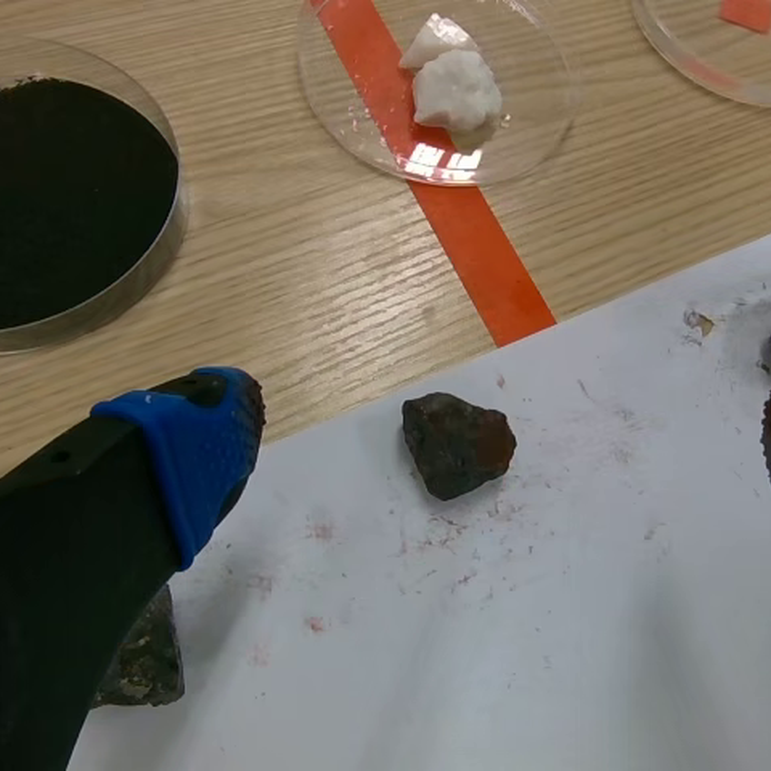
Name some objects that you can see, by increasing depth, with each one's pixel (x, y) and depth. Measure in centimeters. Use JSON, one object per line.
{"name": "dark brown rock", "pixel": [146, 669], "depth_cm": 12.1}
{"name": "dark brown rock", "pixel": [456, 445], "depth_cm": 14.8}
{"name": "orange tape strip", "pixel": [500, 286], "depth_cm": 18.3}
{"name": "white rock", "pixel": [456, 90], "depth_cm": 18.9}
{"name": "white rock", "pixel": [437, 36], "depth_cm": 19.5}
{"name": "clear petri dish", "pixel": [352, 82], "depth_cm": 19.9}

